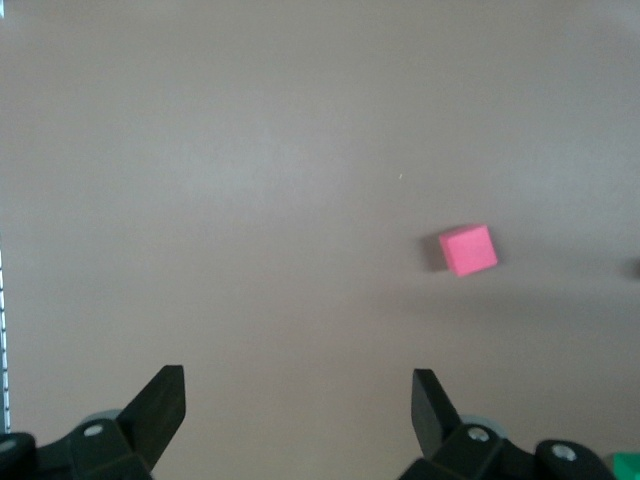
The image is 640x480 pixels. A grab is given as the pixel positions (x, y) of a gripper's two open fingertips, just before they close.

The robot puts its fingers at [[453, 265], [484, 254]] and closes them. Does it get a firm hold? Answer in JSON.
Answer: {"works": false, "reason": "too_narrow"}

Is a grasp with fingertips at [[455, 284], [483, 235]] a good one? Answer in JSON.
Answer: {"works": false, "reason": "finger_hits_object"}

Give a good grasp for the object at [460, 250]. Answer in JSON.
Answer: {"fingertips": [[438, 257], [492, 240]]}

